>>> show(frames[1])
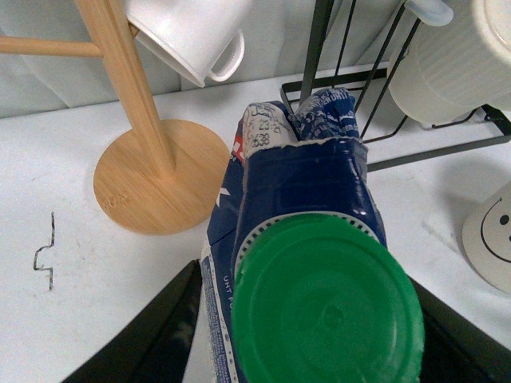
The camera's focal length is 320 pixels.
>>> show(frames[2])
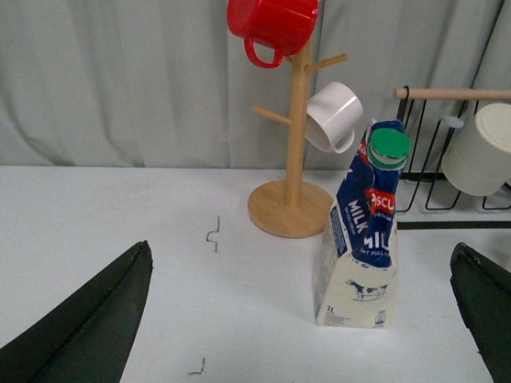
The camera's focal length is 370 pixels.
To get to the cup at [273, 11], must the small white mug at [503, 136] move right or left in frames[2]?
left
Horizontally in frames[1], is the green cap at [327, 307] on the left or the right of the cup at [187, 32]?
right
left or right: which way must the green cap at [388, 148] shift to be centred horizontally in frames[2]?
left
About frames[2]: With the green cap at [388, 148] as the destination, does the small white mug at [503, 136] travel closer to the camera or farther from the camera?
closer
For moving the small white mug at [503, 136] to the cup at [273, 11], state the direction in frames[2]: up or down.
up
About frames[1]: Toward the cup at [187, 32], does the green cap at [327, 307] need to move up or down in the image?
up
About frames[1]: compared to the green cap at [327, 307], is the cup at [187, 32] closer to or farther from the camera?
farther
